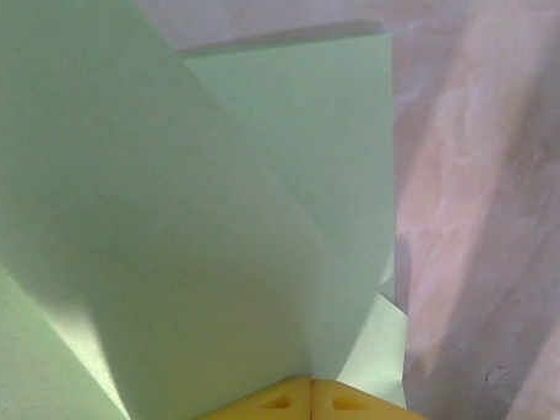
What's the depth to the spot at 558,125?
[A] 210 millimetres
[B] 136 millimetres
[C] 57 millimetres
[D] 88 millimetres
Answer:
[B]
What is the distance between the camera and the paper at pixel 168,236?
[A] 67 millimetres
[B] 115 millimetres
[C] 337 millimetres
[D] 197 millimetres
Answer:
[A]
In three-dimensional space, how far apart are the paper at pixel 168,236 and the spot at 275,285? Report lengths in millimeters.
Answer:
22 millimetres
Depth reading at the spot at 302,70?
[A] 167 millimetres
[B] 76 millimetres
Answer:
[B]
What is the distance between the camera and the spot at 260,338?
[A] 255 millimetres
[B] 144 millimetres
[C] 82 millimetres
Answer:
[C]
For my depth test, please say which of the spot at 275,285 and the spot at 518,370 is the farther object.
[A] the spot at 275,285
[B] the spot at 518,370
Answer:
[B]
Where along the depth axis is the spot at 353,306, counting from the camera?
[A] 95 millimetres
[B] 145 millimetres
Answer:
[A]
What's the depth to the spot at 207,163?
[A] 68 millimetres
[B] 121 millimetres
Answer:
[A]
